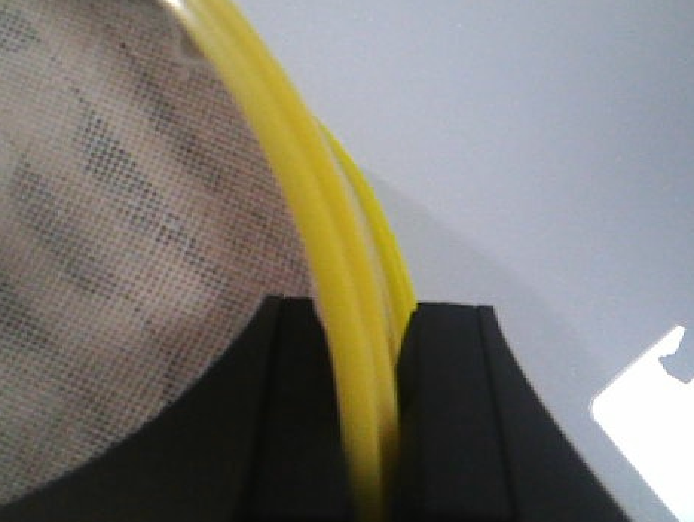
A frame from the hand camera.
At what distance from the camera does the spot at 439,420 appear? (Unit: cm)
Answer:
8.8 cm
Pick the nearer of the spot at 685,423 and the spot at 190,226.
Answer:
The spot at 190,226
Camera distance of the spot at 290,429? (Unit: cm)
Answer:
8.7 cm
